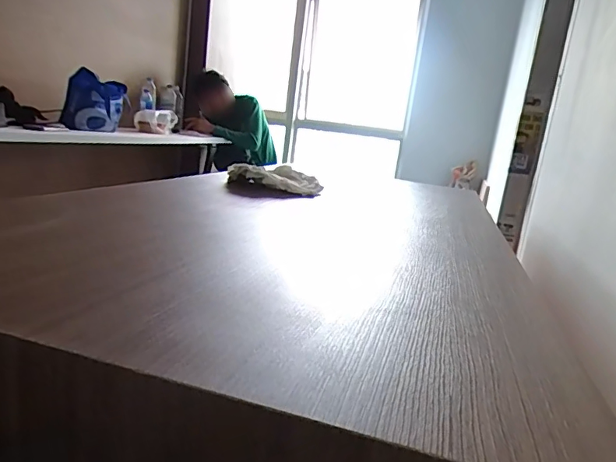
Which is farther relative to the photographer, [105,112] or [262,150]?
[262,150]

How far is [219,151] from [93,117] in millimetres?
868

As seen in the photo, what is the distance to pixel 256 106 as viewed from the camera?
109.72 inches

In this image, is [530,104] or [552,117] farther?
[530,104]

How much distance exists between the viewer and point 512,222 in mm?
1894

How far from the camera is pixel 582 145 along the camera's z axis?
81.8 cm

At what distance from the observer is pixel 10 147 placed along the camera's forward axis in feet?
4.73

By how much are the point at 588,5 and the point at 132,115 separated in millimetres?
1867

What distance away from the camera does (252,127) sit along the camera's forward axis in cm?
279.7

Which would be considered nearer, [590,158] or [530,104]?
[590,158]

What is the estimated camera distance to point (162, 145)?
2.26 meters

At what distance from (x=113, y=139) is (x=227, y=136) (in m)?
0.78

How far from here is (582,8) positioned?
1037mm

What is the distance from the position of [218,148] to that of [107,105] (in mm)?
803

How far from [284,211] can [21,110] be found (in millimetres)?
1385

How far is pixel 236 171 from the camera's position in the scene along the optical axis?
34.03 inches

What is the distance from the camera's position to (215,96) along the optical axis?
2668mm

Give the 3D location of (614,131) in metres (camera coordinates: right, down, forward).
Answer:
(0.414, -0.134, 0.660)

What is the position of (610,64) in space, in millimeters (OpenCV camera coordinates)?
(467, -257, 754)

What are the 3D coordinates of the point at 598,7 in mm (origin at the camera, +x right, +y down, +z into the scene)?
(546, -421, 919)

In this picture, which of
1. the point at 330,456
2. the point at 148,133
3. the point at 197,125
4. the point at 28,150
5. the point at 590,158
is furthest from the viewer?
the point at 197,125

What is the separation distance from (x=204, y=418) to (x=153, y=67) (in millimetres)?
2758

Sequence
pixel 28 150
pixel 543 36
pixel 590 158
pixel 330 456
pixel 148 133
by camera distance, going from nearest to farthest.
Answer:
pixel 330 456 → pixel 590 158 → pixel 28 150 → pixel 543 36 → pixel 148 133
